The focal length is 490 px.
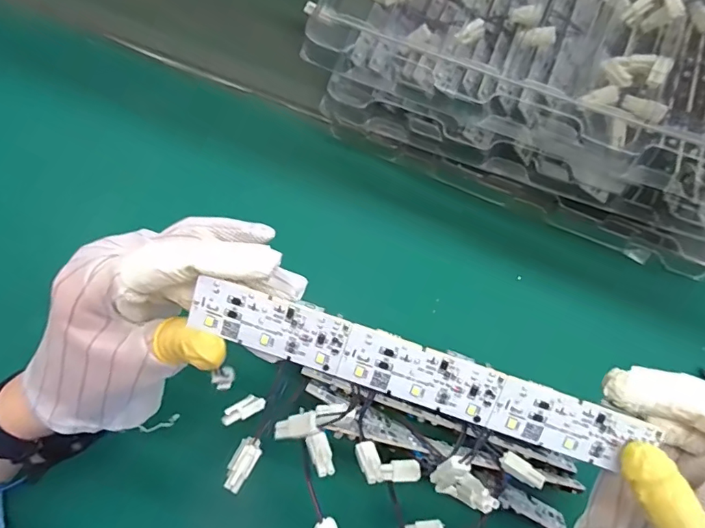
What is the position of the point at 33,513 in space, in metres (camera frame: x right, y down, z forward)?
(-0.213, 0.167, 0.322)

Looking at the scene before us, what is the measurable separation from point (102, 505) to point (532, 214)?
1.236 feet

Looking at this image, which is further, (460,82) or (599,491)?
(460,82)

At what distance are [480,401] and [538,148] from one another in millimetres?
248

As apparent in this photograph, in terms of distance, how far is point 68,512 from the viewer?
0.329 metres

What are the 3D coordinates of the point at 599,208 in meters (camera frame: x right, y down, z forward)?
(0.178, -0.040, 0.351)

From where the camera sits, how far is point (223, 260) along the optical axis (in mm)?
190

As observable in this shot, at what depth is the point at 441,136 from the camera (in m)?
0.352

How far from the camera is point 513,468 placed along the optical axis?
11.82 inches

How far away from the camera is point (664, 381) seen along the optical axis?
19.2cm

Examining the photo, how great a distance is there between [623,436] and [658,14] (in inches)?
12.57

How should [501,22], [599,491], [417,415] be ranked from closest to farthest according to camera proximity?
[599,491] < [417,415] < [501,22]

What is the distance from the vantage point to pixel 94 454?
1.096 ft

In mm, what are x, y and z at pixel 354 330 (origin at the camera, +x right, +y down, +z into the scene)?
(1, 26, 192)

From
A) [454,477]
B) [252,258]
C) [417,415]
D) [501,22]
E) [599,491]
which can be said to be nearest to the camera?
[252,258]

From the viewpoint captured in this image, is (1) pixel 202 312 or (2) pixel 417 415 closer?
(1) pixel 202 312

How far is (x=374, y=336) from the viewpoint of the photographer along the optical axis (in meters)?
0.192

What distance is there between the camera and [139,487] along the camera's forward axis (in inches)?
13.32

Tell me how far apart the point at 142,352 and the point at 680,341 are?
368mm

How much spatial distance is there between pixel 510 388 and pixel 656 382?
0.057 metres

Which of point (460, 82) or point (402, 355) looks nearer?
point (402, 355)

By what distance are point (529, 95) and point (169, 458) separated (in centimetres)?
36.1

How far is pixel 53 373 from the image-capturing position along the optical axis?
21.7cm
